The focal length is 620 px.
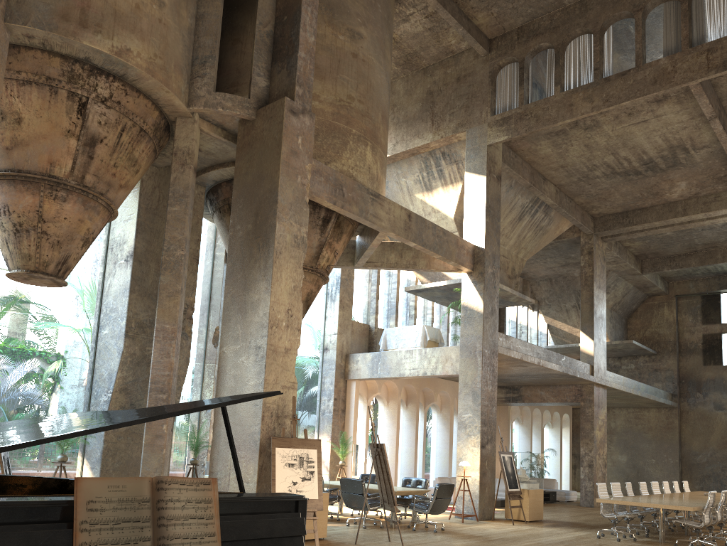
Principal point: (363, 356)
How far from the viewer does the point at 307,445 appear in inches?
331

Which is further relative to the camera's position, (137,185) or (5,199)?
(137,185)

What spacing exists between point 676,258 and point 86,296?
36418 millimetres

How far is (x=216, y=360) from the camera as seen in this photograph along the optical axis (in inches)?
574

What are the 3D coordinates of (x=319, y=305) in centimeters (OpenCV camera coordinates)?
(-449, -535, 6412)

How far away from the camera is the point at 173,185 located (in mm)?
9445

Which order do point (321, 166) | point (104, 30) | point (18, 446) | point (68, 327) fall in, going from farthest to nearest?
point (68, 327)
point (321, 166)
point (104, 30)
point (18, 446)

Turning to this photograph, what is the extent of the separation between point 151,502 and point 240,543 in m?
0.29

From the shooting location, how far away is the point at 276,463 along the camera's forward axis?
8133 millimetres

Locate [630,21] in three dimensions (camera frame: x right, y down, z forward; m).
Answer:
(7.49, -9.39, 17.47)

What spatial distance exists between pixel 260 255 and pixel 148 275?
3.23m

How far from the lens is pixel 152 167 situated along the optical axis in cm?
1137

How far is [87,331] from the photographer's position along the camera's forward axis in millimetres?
43299

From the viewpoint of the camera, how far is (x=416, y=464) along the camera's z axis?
758 inches

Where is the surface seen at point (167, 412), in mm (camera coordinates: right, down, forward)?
(-567, 159, 1802)

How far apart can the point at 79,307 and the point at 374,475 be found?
38.5 meters

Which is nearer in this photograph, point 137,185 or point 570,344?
point 137,185

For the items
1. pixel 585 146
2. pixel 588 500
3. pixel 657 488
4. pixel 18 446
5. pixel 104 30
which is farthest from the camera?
pixel 588 500

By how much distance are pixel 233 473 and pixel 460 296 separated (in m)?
11.8

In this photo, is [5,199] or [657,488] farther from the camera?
[657,488]

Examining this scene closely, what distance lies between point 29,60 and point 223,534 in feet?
28.5

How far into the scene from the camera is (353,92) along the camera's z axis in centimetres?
1186

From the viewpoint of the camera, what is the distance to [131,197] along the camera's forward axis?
11.3m
